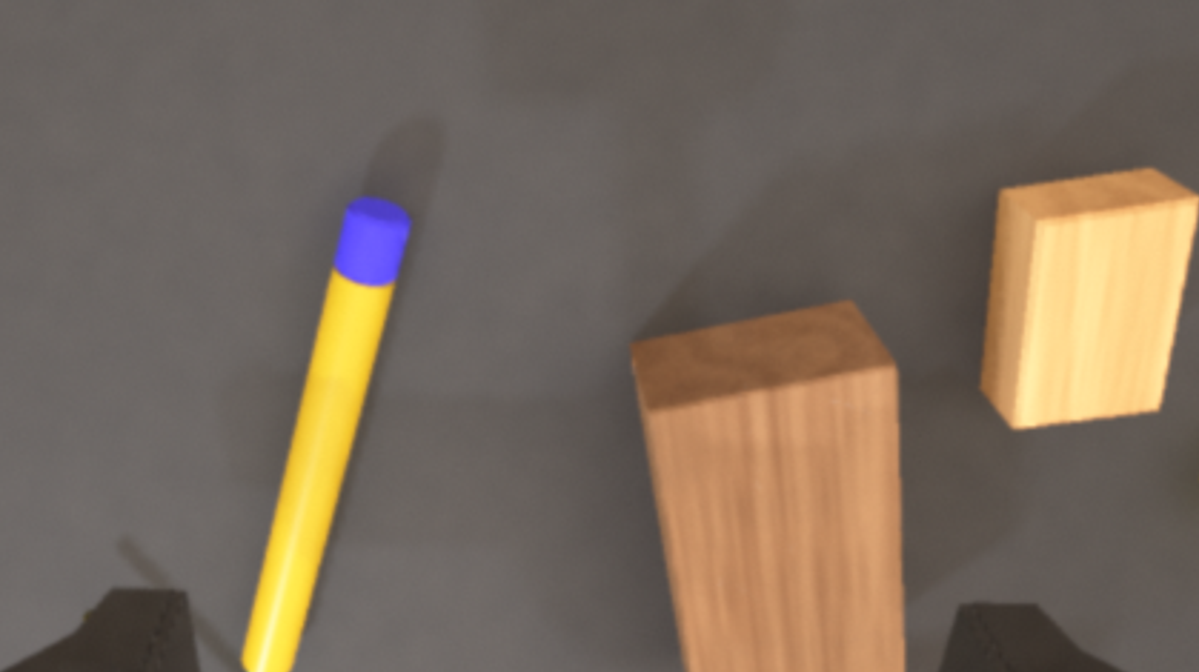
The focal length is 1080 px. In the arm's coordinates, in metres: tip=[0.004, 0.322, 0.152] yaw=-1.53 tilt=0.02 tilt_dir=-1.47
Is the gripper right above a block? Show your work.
Block: pixel (779, 519)
Going straight down, the gripper lands at: (529, 301)
Error right in the picture ~ 0.052 m
Error up in the picture ~ -0.036 m
Picture right, in the arm's axes = (cos(yaw), sin(yaw)) = (cos(-1.53), sin(-1.53)) = (0.041, -0.999)
Picture up, in the arm's axes = (-sin(yaw), cos(yaw)) = (0.999, 0.041)
Move = error right * picture right + error up * picture up = 0.052 * (0.041, -0.999) + (-0.036) * (0.999, 0.041) = (-0.034, -0.053) m
Target = tip + move = (0.004, 0.322) + (-0.034, -0.053) = (-0.030, 0.269) m
Distance to move = sqrt((-0.034)**2 + (-0.053)**2) = 0.063 m
Lined up (within 0.02 m)? 0.063 >= 0.02, so no
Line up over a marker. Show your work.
Marker: pixel (324, 433)
Going straight down, the gripper lands at: (529, 301)
Error right in the picture ~ -0.044 m
Error up in the picture ~ -0.025 m
Picture right, in the arm's axes = (cos(yaw), sin(yaw)) = (cos(-1.53), sin(-1.53)) = (0.041, -0.999)
Picture up, in the arm's axes = (-sin(yaw), cos(yaw)) = (0.999, 0.041)
Move = error right * picture right + error up * picture up = -0.044 * (0.041, -0.999) + (-0.025) * (0.999, 0.041) = (-0.027, 0.043) m
Target = tip + move = (0.004, 0.322) + (-0.027, 0.043) = (-0.023, 0.365) m
Distance to move = sqrt((-0.027)**2 + 0.043**2) = 0.051 m
Lined up to begin with (within 0.02 m)? 0.051 >= 0.02, so no
